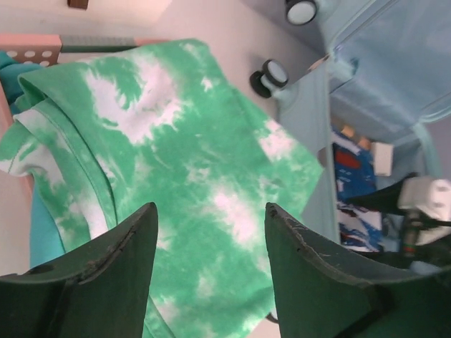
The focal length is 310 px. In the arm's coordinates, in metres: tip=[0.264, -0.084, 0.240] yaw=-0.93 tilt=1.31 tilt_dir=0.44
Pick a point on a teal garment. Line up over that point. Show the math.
Teal garment: at (137, 132)
Where the gripper would land: (84, 253)
Error right in the picture ~ 0.006 m
Error up in the picture ~ 0.099 m
Picture right, in the arm's axes = (cos(yaw), sin(yaw)) = (cos(-0.93), sin(-0.93)) = (0.598, -0.802)
Picture up, in the arm's axes = (-sin(yaw), cos(yaw)) = (0.802, 0.598)
Move = error right * picture right + error up * picture up = 0.006 * (0.598, -0.802) + 0.099 * (0.802, 0.598) = (0.083, 0.054) m
New position = tip + move = (0.264, -0.084) + (0.083, 0.054) = (0.347, -0.030) m
Length of the move = sqrt(0.083**2 + 0.054**2) = 0.099 m
Lined up before the move (within 0.02 m)? 0.099 >= 0.02, so no
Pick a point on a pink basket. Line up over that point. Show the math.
Pink basket: at (32, 48)
Where the gripper would land: (84, 253)
Error right in the picture ~ -0.089 m
Error up in the picture ~ 0.167 m
Picture right, in the arm's axes = (cos(yaw), sin(yaw)) = (cos(-0.93), sin(-0.93)) = (0.598, -0.802)
Picture up, in the arm's axes = (-sin(yaw), cos(yaw)) = (0.802, 0.598)
Move = error right * picture right + error up * picture up = -0.089 * (0.598, -0.802) + 0.167 * (0.802, 0.598) = (0.081, 0.171) m
New position = tip + move = (0.264, -0.084) + (0.081, 0.171) = (0.345, 0.087) m
Length of the move = sqrt(0.081**2 + 0.171**2) = 0.189 m
Lined up before the move (within 0.02 m)? 0.189 >= 0.02, so no
